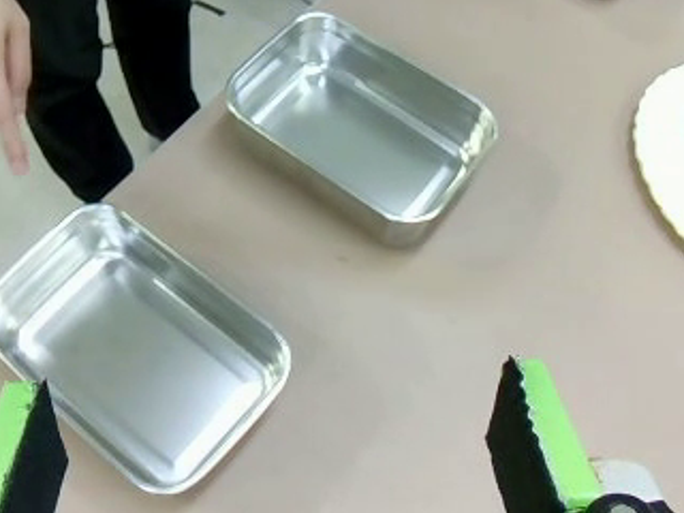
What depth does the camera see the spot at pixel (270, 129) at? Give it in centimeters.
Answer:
60.1 cm
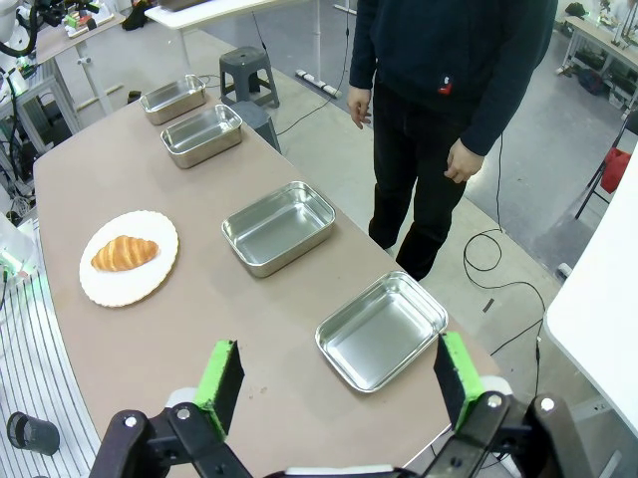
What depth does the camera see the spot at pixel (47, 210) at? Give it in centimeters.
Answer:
73.8 cm
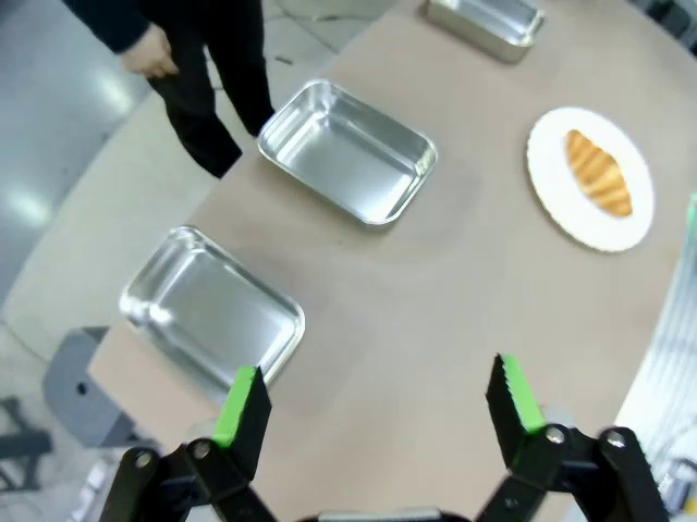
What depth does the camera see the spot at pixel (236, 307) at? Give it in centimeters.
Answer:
43.3 cm
